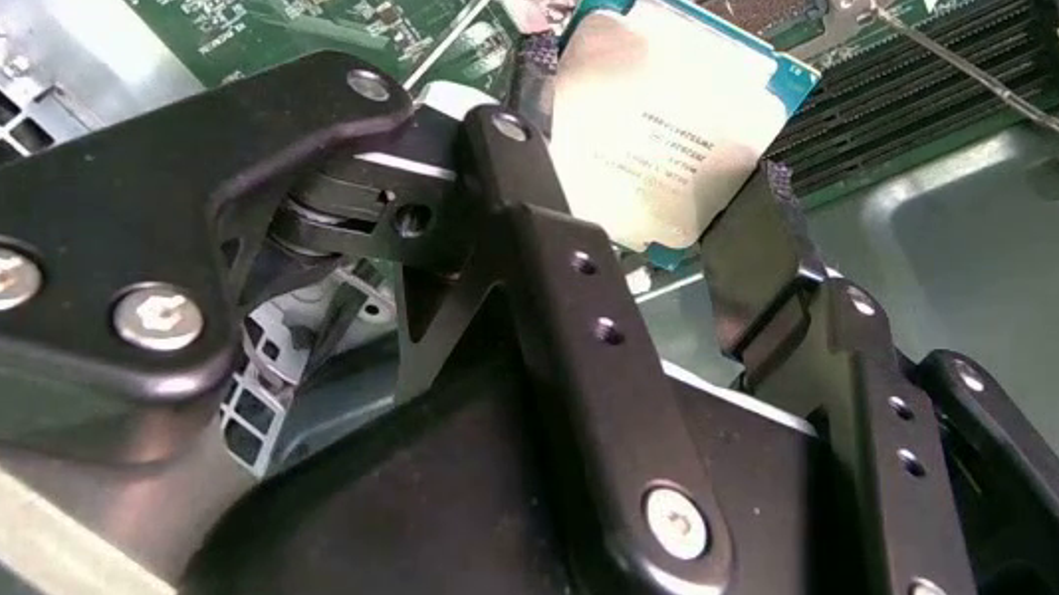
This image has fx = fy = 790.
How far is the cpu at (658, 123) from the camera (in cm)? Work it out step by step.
True size ≈ 4.3 cm
Opposite edges: (557, 68), (750, 174)
Size in pixels = √((750 - 557)² + (174 - 68)²) = 220 px
Depth = focal length · true size / size in pixels = 790 · 4.3 / 220 = 15.4 cm
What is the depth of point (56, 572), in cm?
5.8
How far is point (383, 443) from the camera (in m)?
0.065
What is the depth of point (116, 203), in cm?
7.0
